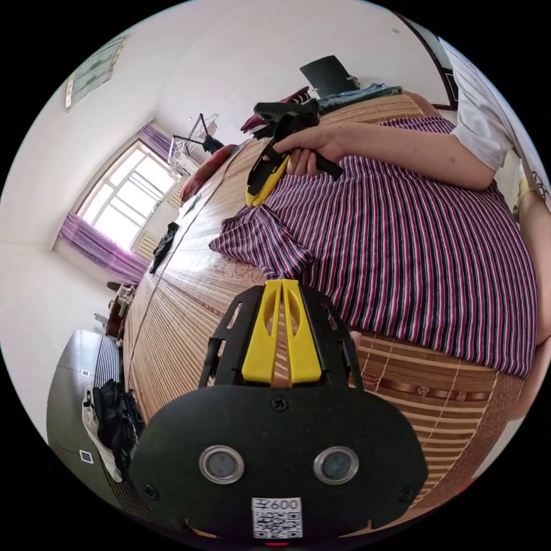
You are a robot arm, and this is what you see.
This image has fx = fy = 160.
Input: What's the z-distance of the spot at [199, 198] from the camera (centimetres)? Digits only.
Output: 116.4
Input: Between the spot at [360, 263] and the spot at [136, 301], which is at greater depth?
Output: spot at [136, 301]
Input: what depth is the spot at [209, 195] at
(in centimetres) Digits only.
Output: 92.8
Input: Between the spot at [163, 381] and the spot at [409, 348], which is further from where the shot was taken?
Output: spot at [163, 381]
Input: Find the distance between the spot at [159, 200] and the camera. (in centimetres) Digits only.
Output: 358.6
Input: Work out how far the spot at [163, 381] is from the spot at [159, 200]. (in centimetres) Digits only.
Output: 520.8
